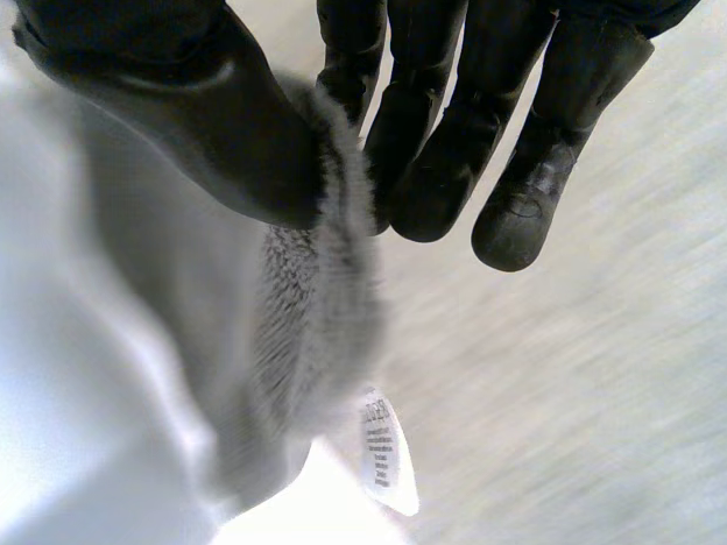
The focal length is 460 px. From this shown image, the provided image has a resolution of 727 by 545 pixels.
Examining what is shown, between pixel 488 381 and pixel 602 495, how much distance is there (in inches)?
7.73

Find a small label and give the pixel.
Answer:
[382,451]

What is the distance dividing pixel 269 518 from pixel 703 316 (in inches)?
21.30

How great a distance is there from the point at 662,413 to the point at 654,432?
25 mm

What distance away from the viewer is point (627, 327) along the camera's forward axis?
21.65 inches

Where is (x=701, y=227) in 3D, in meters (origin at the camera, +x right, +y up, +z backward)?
(0.392, 0.052, -0.528)

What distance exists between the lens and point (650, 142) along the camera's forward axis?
0.533 meters

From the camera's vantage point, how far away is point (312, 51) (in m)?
0.599

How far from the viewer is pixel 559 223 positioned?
556 mm

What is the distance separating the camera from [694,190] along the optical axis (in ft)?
1.730

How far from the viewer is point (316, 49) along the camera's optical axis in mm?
598

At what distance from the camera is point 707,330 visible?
534mm

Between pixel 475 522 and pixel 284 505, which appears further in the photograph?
pixel 475 522

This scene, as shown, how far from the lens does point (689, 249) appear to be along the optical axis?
53.2 cm

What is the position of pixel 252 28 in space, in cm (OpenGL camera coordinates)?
(-15.0, 33.0, -61.4)

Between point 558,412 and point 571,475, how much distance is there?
0.268 ft
